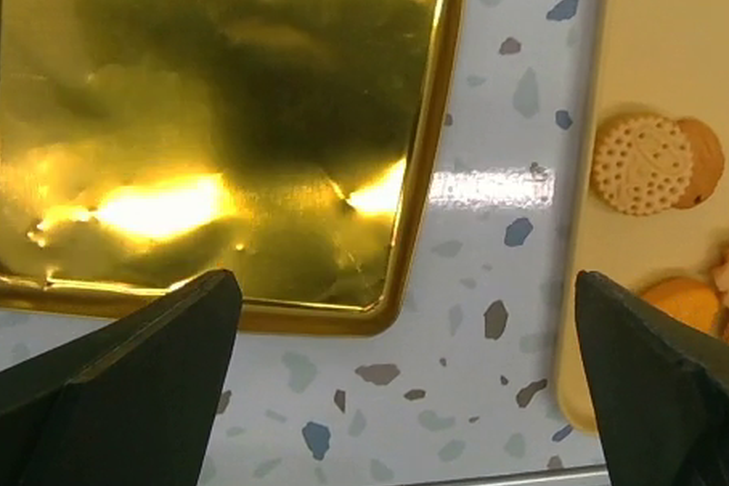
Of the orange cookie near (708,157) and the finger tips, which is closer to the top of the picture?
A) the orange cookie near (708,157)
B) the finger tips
A
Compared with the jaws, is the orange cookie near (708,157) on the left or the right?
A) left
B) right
B
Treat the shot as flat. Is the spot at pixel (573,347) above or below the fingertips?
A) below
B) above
A
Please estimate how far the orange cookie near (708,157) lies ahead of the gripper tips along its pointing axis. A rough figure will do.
5 inches.
